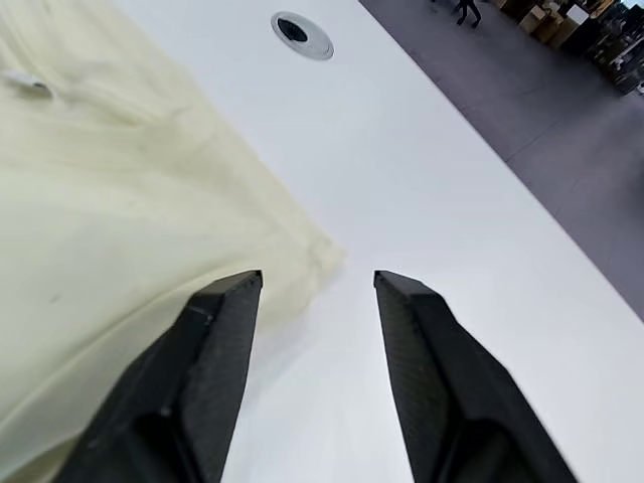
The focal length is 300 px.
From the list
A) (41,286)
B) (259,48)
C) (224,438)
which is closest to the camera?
(224,438)

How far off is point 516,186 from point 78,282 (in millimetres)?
359

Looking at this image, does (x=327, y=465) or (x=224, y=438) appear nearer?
(x=224, y=438)

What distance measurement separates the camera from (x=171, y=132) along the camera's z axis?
0.16 metres

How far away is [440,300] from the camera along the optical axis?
74 mm

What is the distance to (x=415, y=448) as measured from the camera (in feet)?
0.23

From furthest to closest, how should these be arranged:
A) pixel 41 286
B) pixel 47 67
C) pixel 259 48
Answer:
pixel 259 48
pixel 47 67
pixel 41 286

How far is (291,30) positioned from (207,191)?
210 millimetres

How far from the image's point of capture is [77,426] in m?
0.10

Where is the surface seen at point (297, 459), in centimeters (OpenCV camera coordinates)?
(-1.0, 8.3, 12.6)

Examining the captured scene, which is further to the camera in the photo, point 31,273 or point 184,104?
point 184,104

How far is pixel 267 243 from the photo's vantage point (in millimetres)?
161

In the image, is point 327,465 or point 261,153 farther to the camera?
point 261,153

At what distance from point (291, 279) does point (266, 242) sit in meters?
0.02

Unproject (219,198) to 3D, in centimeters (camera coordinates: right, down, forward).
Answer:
(-5.4, -3.2, 16.2)

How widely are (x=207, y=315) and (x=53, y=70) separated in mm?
177

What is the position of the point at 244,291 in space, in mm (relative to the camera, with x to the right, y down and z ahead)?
(-22, 9, 85)

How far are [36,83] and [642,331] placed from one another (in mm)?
490

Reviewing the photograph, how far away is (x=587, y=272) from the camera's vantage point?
11.43 inches

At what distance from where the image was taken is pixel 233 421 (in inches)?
3.02

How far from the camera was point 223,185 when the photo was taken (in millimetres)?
165

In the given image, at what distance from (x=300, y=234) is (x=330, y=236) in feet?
0.07

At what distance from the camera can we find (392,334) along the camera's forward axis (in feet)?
0.27
